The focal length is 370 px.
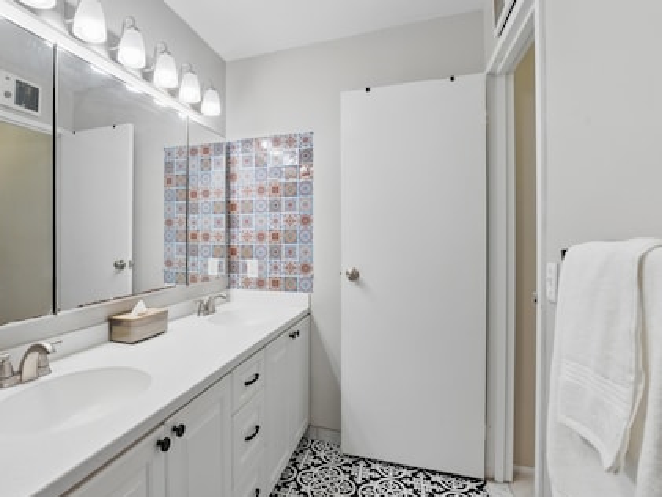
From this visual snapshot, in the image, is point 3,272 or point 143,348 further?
point 143,348

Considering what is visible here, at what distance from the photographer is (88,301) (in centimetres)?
132

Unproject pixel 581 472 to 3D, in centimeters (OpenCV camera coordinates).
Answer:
(43, 40, 76)

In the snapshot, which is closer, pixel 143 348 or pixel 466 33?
pixel 143 348

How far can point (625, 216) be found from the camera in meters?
0.91

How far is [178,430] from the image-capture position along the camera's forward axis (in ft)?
3.04

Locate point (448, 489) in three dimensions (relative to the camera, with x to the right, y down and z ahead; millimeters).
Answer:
(545, 1181, 1967)

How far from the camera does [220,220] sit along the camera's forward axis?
7.57 feet

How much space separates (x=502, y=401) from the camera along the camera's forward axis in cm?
209

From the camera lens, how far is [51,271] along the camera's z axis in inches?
46.3

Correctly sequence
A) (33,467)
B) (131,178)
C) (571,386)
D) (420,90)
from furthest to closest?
(420,90) > (131,178) > (571,386) > (33,467)

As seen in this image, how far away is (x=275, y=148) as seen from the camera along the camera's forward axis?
7.65 ft

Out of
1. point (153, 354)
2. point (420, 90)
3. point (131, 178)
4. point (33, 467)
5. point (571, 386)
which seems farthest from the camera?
point (420, 90)

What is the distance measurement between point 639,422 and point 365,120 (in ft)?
5.86

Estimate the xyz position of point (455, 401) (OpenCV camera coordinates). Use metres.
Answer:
(0.61, 0.79, 2.07)

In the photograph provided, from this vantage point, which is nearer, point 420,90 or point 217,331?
point 217,331

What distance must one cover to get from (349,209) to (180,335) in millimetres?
1136

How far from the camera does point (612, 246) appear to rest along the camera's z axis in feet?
2.42

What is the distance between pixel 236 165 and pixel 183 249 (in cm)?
69

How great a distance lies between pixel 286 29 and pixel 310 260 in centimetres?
135

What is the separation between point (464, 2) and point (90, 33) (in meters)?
1.82

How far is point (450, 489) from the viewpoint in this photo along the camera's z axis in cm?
197

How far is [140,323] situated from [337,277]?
1.19 meters
